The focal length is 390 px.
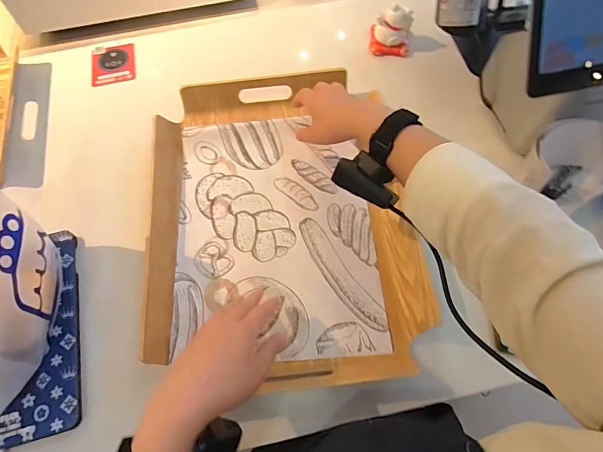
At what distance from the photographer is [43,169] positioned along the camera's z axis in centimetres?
57.0

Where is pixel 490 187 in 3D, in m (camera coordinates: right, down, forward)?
(0.146, -0.030, 0.307)

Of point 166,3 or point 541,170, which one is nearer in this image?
point 541,170

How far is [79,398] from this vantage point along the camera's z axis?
0.432 m

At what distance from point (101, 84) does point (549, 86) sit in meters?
0.655

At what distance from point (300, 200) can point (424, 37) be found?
1.207 ft

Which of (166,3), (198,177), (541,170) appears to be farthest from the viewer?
(166,3)

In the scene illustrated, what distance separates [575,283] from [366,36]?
1.774ft

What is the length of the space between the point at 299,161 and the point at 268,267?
16.6 cm

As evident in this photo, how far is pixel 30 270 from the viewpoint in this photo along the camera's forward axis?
419mm

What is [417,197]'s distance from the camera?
14.18 inches

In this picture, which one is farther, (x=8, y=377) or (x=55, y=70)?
(x=55, y=70)

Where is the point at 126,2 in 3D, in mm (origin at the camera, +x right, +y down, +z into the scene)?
(-913, -1167, 1992)

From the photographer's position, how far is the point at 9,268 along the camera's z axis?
1.296ft

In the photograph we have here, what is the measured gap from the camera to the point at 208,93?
23.03 inches

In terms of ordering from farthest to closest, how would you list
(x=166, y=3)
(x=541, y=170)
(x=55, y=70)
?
(x=166, y=3) > (x=55, y=70) > (x=541, y=170)

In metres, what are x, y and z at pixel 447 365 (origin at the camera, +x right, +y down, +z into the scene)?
(0.160, 0.153, 0.440)

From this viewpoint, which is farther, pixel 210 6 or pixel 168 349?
pixel 210 6

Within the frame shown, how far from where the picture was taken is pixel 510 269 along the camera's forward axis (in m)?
0.278

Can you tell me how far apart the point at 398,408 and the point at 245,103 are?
1.519ft

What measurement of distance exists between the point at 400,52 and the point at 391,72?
33mm

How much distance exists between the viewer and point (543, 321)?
25.6cm

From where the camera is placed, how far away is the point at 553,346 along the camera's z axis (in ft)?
0.817
